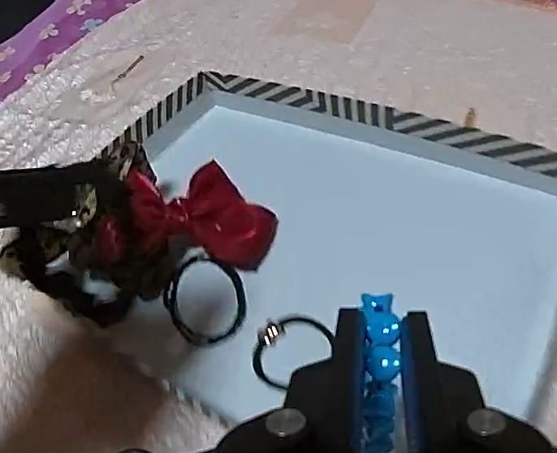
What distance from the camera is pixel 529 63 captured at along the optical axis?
39.9 cm

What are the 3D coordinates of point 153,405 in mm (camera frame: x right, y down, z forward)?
(-71, 96, 253)

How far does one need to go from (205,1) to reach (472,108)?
433 millimetres

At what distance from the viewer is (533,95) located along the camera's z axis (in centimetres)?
36.6

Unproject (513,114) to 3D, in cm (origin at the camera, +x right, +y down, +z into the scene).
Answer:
(18.5, -8.9, 35.5)

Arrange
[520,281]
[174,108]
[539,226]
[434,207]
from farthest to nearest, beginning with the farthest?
[174,108]
[434,207]
[539,226]
[520,281]

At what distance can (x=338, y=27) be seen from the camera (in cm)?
50.9

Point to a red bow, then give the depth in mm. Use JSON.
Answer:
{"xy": [202, 219], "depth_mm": 308}

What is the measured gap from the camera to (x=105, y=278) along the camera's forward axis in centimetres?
31.5

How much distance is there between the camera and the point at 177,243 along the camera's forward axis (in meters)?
0.33

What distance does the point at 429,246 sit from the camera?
28.2cm

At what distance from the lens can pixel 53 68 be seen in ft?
1.93

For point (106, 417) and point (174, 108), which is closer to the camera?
point (106, 417)

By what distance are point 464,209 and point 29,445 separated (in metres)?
0.30

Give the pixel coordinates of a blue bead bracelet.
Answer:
[378, 349]

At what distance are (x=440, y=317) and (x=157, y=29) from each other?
0.53 metres

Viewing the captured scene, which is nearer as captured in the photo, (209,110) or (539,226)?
(539,226)

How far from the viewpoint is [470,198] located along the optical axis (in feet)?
0.98

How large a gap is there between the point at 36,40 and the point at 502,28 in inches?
26.37
